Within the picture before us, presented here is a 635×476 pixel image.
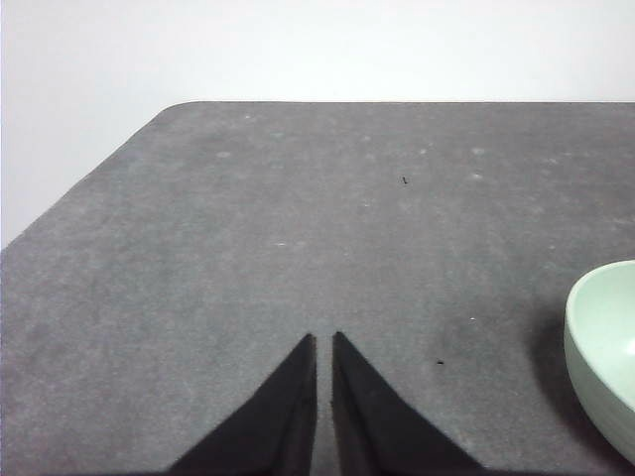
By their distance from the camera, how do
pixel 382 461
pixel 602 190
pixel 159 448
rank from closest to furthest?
pixel 382 461
pixel 159 448
pixel 602 190

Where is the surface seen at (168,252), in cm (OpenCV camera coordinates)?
(-12.7, 1.1, 36.6)

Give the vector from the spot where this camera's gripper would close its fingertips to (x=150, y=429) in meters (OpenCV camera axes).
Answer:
(-0.091, 0.069, 0.110)

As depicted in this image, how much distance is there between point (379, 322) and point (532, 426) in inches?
4.08

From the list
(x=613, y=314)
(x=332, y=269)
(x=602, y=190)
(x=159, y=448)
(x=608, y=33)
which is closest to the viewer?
(x=159, y=448)

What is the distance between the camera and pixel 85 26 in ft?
2.154

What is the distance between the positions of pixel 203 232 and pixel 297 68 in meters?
0.388

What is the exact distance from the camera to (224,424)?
79 mm

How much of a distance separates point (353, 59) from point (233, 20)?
18.1cm

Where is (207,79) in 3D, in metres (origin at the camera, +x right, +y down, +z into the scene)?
(-0.180, -0.244, 0.694)

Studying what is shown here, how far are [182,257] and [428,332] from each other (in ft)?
0.655

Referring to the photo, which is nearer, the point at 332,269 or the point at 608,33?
the point at 332,269

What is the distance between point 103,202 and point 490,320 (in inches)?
14.33

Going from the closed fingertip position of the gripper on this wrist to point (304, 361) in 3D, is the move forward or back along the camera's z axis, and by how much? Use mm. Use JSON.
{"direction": "back", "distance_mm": 20}

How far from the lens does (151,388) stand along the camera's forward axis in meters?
0.255

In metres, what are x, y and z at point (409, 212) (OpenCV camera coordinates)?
(0.078, -0.024, 0.418)

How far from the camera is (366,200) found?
0.438 metres

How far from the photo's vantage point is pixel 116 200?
0.443m

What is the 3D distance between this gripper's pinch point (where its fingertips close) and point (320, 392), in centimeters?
14.0

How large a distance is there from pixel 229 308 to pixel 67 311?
0.110 m

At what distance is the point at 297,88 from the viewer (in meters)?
0.698

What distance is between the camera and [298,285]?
1.085 ft

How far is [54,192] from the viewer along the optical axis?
80.4cm

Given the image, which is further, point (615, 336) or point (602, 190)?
point (602, 190)

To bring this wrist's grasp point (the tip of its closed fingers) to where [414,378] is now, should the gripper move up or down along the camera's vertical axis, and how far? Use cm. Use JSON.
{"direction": "down", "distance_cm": 5.0}

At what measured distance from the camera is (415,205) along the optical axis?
428mm

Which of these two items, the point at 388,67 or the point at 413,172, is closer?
the point at 413,172
